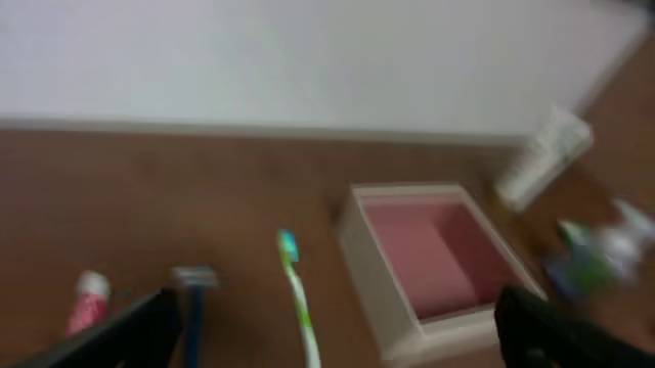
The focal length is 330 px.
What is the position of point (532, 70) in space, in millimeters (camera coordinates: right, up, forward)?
(465, 263, 755)

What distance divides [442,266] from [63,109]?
62.4 cm

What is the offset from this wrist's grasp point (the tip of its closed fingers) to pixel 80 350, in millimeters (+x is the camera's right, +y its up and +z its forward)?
(-45, 4, -35)

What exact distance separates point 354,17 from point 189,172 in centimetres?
36.0

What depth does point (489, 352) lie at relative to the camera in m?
0.430

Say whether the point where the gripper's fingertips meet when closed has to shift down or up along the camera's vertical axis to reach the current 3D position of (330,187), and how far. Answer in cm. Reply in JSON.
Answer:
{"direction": "up", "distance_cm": 2.9}

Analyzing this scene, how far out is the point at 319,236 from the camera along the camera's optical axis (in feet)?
1.613

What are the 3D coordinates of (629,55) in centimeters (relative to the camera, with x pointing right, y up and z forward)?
(73.8, 31.8, 81.1)

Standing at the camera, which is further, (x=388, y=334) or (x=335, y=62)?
(x=335, y=62)

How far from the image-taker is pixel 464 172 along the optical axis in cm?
73.7

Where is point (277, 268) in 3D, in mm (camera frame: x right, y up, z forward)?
(-68, -109, 434)

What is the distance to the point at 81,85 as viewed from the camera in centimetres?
48.0

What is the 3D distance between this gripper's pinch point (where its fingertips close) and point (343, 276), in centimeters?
36.9

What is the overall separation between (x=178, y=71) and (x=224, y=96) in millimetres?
81

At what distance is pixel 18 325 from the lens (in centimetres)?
31.2

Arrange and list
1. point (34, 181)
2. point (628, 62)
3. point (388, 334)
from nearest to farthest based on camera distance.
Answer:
point (388, 334) → point (34, 181) → point (628, 62)

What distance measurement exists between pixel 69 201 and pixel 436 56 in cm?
64.4

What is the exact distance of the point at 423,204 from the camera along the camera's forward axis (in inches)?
20.33

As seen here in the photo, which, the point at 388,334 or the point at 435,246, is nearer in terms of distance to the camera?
the point at 388,334

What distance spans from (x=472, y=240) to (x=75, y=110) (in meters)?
0.628

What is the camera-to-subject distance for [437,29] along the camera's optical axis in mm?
600

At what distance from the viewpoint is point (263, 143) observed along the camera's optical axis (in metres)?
0.612

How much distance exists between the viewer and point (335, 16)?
52.7 centimetres

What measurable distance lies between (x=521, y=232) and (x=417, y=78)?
1.191 ft

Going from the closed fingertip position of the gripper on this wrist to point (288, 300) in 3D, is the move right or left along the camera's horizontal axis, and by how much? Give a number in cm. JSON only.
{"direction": "left", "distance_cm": 5.0}

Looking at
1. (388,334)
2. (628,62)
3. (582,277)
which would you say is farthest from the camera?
(628,62)

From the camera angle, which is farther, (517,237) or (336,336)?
(517,237)
